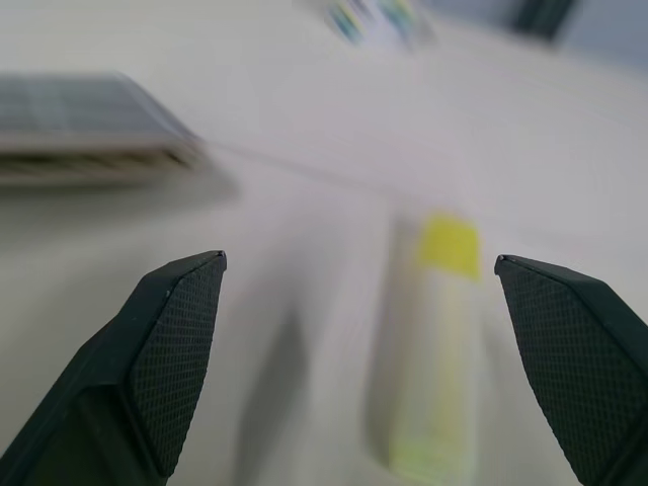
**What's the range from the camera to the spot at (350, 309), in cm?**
Around 15.7 cm.

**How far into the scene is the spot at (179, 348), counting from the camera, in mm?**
I'd estimate 72 mm.

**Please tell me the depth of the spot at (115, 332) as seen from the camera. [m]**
Depth: 0.062 m.

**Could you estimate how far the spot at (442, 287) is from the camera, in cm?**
About 17.1 cm.

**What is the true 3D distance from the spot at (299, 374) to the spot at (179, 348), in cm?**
roughly 6.9 cm

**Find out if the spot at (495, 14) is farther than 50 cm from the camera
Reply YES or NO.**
YES

